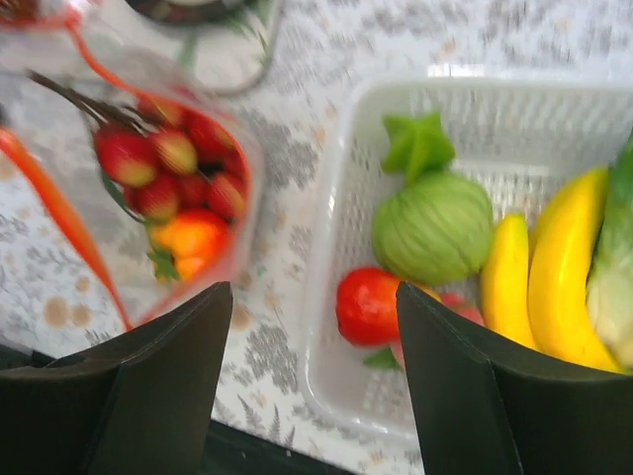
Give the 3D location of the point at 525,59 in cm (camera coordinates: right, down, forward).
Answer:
(19.3, -16.8, 35.5)

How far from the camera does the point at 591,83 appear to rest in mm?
247

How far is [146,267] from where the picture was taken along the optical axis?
45.5 cm

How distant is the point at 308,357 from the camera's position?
0.940 feet

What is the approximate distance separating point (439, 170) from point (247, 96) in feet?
0.81

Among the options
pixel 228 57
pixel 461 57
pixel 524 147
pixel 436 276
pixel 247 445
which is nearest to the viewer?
pixel 436 276

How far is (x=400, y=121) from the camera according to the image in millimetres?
271

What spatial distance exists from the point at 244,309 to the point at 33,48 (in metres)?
0.46

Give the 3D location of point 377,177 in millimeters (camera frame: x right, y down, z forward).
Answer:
(53, -56, 339)

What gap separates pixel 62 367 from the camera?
0.225 ft

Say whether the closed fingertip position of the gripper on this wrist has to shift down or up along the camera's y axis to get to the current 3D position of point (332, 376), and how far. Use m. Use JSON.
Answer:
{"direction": "down", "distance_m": 0.084}

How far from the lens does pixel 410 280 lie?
0.979ft

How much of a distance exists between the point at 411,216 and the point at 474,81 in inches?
4.01

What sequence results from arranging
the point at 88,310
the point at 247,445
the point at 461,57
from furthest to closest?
the point at 88,310, the point at 247,445, the point at 461,57

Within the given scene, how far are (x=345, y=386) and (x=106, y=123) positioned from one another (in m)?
0.26

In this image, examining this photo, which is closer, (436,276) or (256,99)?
(436,276)

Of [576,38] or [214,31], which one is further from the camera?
[214,31]

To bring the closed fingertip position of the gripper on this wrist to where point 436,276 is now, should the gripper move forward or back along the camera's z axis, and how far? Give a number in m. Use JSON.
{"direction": "forward", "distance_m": 0.139}

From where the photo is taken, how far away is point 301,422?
39.3 cm

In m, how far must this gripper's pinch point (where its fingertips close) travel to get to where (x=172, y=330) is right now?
0.06

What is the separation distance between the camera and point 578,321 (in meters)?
0.27

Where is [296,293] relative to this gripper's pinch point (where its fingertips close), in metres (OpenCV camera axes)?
(-0.020, 0.034, 0.253)

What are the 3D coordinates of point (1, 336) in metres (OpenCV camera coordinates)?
(-0.421, 0.127, 0.512)

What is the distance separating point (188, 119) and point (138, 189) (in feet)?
0.21

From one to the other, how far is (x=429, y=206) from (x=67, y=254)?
453 mm

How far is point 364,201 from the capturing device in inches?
12.89
